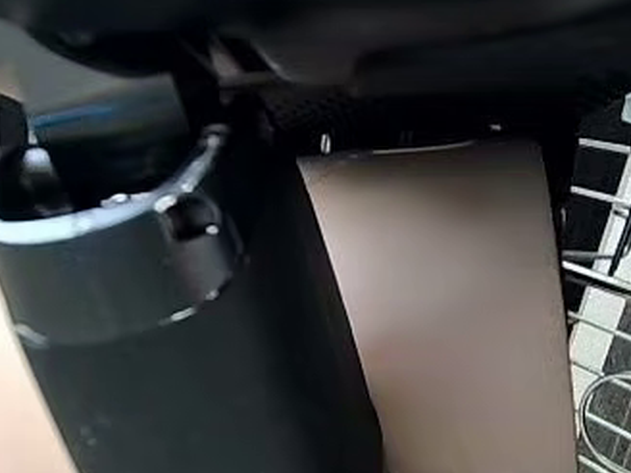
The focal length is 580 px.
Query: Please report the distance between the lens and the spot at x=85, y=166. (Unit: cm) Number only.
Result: 6.5
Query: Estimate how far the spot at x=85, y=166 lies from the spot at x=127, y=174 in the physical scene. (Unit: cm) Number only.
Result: 0.4
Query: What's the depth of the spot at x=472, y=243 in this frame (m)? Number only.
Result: 0.087
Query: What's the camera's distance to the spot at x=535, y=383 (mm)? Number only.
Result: 84
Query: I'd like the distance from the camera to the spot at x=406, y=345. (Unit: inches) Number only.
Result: 3.4
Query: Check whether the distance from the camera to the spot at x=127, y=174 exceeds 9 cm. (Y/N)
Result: N.
